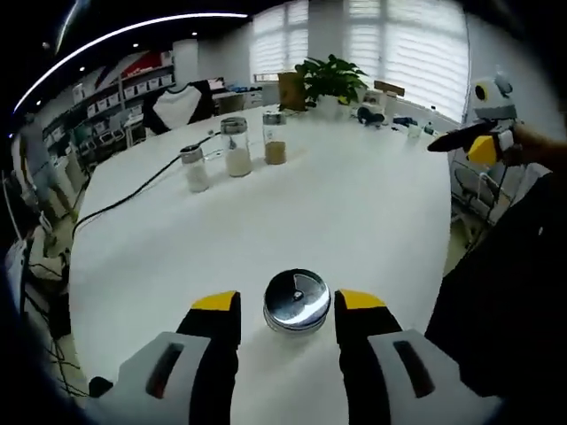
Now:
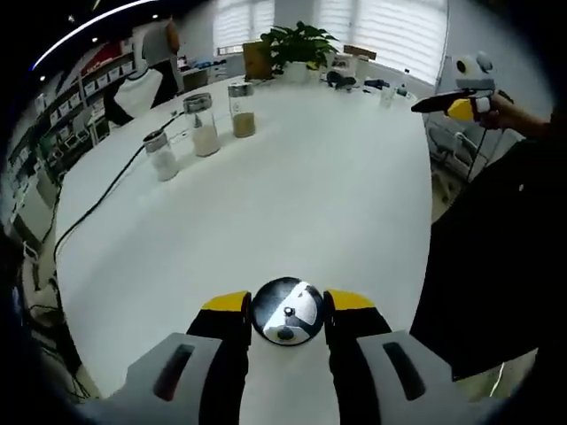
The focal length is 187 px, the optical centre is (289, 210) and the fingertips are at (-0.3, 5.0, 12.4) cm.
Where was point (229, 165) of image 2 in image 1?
[260, 187]
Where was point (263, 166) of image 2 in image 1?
[289, 192]
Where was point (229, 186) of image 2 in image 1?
[255, 207]
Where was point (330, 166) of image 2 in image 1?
[351, 199]
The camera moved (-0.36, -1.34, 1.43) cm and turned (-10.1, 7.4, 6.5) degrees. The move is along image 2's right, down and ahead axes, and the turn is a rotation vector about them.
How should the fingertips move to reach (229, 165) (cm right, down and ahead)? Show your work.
In image 1: (260, 187)
Lens distortion: small
Corrected for the turn = (260, 187) rotated by (10.1, -7.4, -6.5) degrees = (228, 156)
Disparity in y = 156 - 165 = -9 px, too small to triangulate
Estimated depth: about 31.9 cm
Right of the camera: about -10.8 cm
Down from the camera: about -8.2 cm
Offset = (right, down, depth) - fingertips = (-10.8, -8.2, 31.9) - (-0.3, 5.0, 12.4) = (-10.5, -13.2, 19.5) cm
Between the fingers? no
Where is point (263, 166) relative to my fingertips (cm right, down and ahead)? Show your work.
In image 1: (289, 192)
Lens distortion: small
Corrected for the turn = (289, 192) rotated by (10.1, -7.4, -6.5) degrees = (260, 159)
Disparity in y = 159 - 166 = -7 px, too small to triangulate
Estimated depth: about 31.8 cm
Right of the camera: about -4.6 cm
Down from the camera: about -7.8 cm
Offset = (right, down, depth) - fingertips = (-4.6, -7.8, 31.8) - (-0.3, 5.0, 12.4) = (-4.3, -12.8, 19.4) cm
Between the fingers? no
